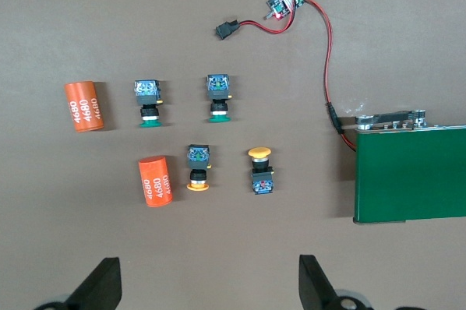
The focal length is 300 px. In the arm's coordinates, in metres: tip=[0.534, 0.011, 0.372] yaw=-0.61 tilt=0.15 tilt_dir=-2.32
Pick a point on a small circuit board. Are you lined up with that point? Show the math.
Small circuit board: pixel (280, 3)
Going straight down, the gripper lands at: (229, 134)
Error right in the picture ≈ 0.087 m
Error up in the picture ≈ 0.212 m
Picture right, in the arm's axes = (cos(yaw), sin(yaw)) = (cos(-0.61), sin(-0.61)) = (0.820, -0.573)
Picture up, in the arm's axes = (-sin(yaw), cos(yaw)) = (0.573, 0.820)
Move = error right * picture right + error up * picture up = 0.087 * (0.820, -0.573) + 0.212 * (0.573, 0.820) = (0.193, 0.124) m
Goal = tip + move = (0.534, 0.011) + (0.193, 0.124) = (0.727, 0.135) m
Length of the move = sqrt(0.193^2 + 0.124^2) = 0.229 m
Lined up (within 0.02 m)? 0.229 >= 0.02, so no
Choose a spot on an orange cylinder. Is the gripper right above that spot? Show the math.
Orange cylinder: pixel (80, 93)
Going straight down, the gripper lands at: (229, 134)
Error right in the picture ≈ -0.236 m
Error up in the picture ≈ 0.079 m
Picture right, in the arm's axes = (cos(yaw), sin(yaw)) = (cos(-0.61), sin(-0.61)) = (0.820, -0.573)
Picture up, in the arm's axes = (-sin(yaw), cos(yaw)) = (0.573, 0.820)
Move = error right * picture right + error up * picture up = -0.236 * (0.820, -0.573) + 0.079 * (0.573, 0.820) = (-0.148, 0.200) m
Goal = tip + move = (0.534, 0.011) + (-0.148, 0.200) = (0.386, 0.211) m
Length of the move = sqrt((-0.148)^2 + 0.200^2) = 0.249 m
Lined up (within 0.02 m)? 0.249 >= 0.02, so no
